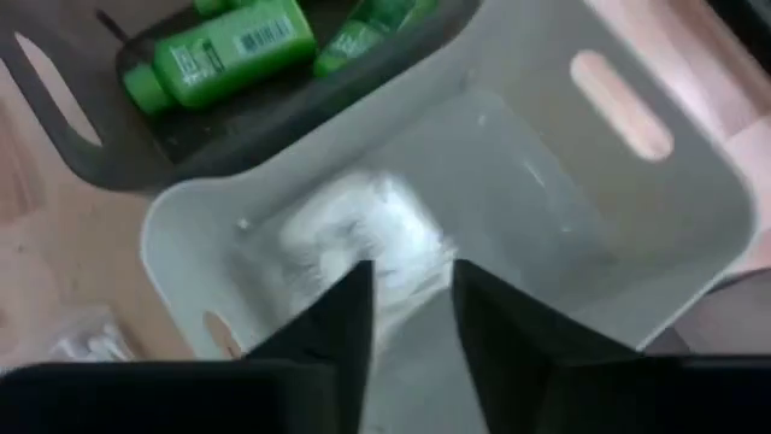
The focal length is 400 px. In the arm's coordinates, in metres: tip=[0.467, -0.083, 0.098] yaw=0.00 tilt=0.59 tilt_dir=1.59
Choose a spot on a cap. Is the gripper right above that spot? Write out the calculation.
Cap: at (151, 97)
Where the gripper would land: (406, 295)
Error right in the picture: about -0.131 m
Error up in the picture: about 0.098 m
Picture right, in the arm's axes = (cos(yaw), sin(yaw)) = (cos(0.00), sin(0.00)) = (1.000, 0.000)
Picture up, in the arm's axes = (-sin(yaw), cos(yaw)) = (0.000, 1.000)
Move = error right * picture right + error up * picture up = -0.131 * (1.000, 0.000) + 0.098 * (0.000, 1.000) = (-0.131, 0.098) m
Target = tip + move = (0.467, -0.083) + (-0.131, 0.098) = (0.336, 0.015) m
Length of the move = sqrt((-0.131)^2 + 0.098^2) = 0.164 m
Lined up (within 0.02 m)? 0.164 >= 0.02, so no
